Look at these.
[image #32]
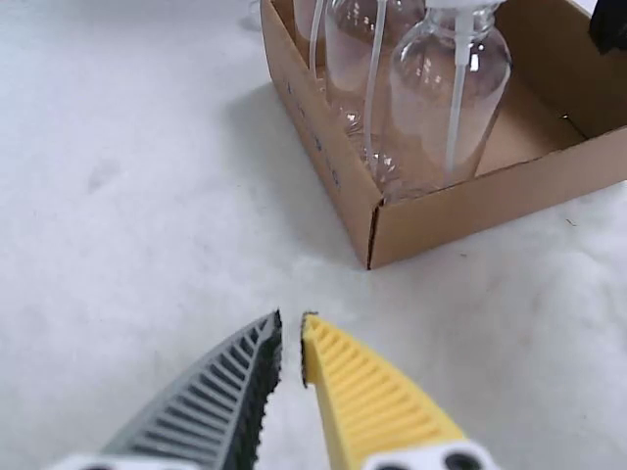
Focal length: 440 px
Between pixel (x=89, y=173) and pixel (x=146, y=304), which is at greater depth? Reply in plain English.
Comparing pixel (x=89, y=173) with pixel (x=146, y=304), the object at greater depth is pixel (x=89, y=173).
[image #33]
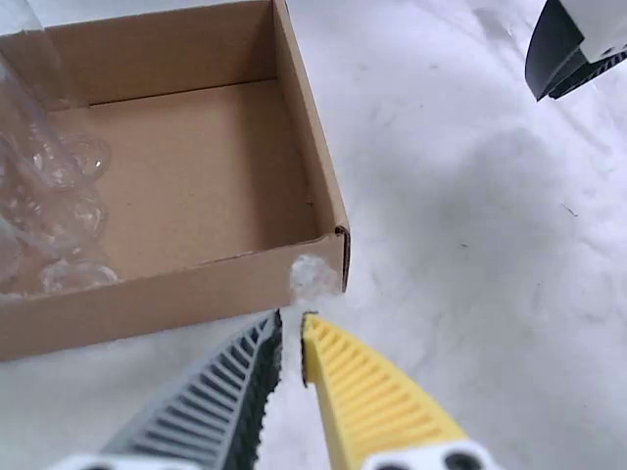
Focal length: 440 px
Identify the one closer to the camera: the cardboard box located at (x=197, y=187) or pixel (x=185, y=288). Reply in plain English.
Depth-wise, of the cardboard box located at (x=197, y=187) and pixel (x=185, y=288), the nearer is pixel (x=185, y=288).
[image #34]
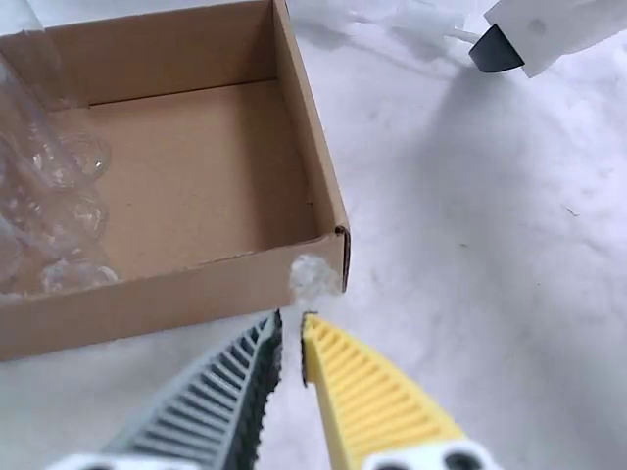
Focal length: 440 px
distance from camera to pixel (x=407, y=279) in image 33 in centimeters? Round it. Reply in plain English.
Relative to the camera, pixel (x=407, y=279) in image 33 sits at a depth of 22 cm.
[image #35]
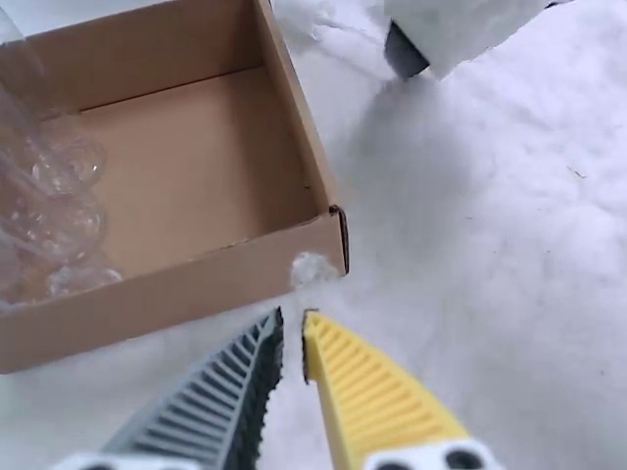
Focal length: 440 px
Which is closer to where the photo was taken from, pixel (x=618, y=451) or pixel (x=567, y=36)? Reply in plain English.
When pixel (x=618, y=451) and pixel (x=567, y=36) are compared by distance to the camera, the closer is pixel (x=618, y=451).
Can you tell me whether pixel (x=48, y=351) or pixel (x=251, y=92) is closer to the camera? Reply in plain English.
Of pixel (x=48, y=351) and pixel (x=251, y=92), nearest the camera position is pixel (x=48, y=351).
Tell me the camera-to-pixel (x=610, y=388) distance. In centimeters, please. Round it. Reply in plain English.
In camera coordinates, pixel (x=610, y=388) has a depth of 18 cm.
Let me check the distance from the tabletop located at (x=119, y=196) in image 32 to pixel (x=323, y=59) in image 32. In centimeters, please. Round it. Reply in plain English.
The straight-line distance between the tabletop located at (x=119, y=196) in image 32 and pixel (x=323, y=59) in image 32 is 17 cm.
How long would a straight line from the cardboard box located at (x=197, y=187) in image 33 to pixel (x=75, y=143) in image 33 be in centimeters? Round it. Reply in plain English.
Pixel (x=75, y=143) in image 33 lies at a distance from the cardboard box located at (x=197, y=187) in image 33 of about 7 cm.
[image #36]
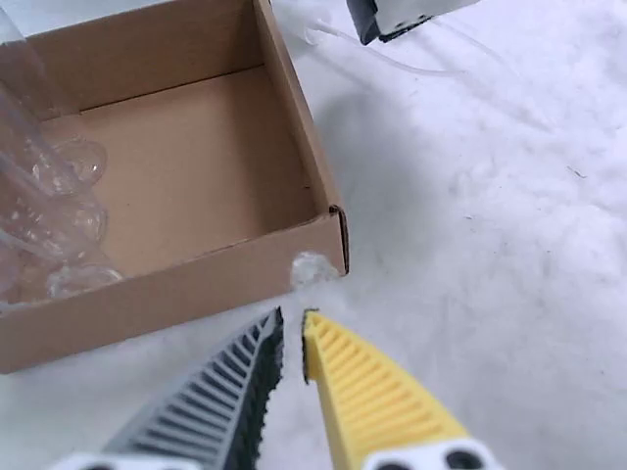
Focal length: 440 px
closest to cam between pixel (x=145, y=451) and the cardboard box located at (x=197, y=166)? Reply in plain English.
In the depth comparison of pixel (x=145, y=451) and the cardboard box located at (x=197, y=166), the closer one is pixel (x=145, y=451).
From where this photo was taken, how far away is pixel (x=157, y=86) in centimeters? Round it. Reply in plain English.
The distance between the lens and pixel (x=157, y=86) is 28 cm.
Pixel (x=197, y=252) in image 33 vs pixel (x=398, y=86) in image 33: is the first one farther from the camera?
nope
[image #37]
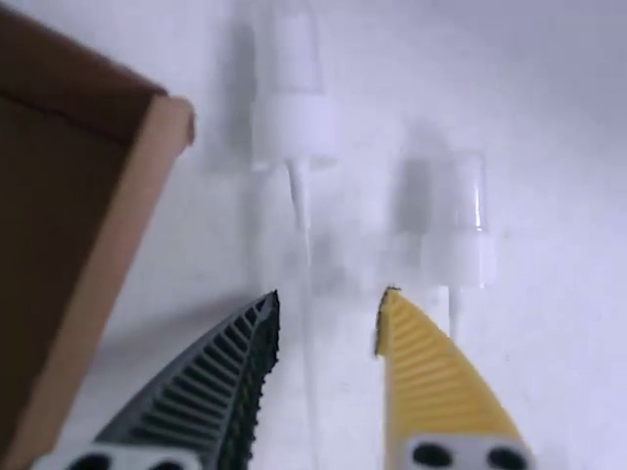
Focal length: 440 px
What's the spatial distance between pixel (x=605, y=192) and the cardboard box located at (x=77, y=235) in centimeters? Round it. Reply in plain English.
Taking depth into account, pixel (x=605, y=192) and the cardboard box located at (x=77, y=235) are 22 cm apart.
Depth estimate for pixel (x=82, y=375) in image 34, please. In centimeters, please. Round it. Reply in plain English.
The camera sees pixel (x=82, y=375) in image 34 at a depth of 20 cm.
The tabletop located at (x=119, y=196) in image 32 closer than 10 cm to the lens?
nope
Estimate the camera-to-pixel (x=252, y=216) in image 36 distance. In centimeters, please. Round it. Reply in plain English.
Seen from the camera, pixel (x=252, y=216) in image 36 lies at a depth of 24 cm.
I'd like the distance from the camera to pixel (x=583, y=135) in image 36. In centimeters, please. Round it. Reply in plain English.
Measured from the camera, pixel (x=583, y=135) in image 36 is 24 cm away.
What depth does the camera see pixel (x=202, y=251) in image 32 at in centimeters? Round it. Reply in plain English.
The range from the camera to pixel (x=202, y=251) in image 32 is 24 cm.
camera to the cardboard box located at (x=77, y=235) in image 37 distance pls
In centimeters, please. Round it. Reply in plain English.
The cardboard box located at (x=77, y=235) in image 37 lies at roughly 14 cm from the camera.
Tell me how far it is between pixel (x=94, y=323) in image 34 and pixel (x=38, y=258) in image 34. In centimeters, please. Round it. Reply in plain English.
Pixel (x=38, y=258) in image 34 lies at a distance from pixel (x=94, y=323) in image 34 of about 7 cm.
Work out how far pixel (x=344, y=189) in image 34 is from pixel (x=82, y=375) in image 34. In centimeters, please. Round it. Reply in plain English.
From pixel (x=344, y=189) in image 34 to pixel (x=82, y=375) in image 34 it is 16 cm.
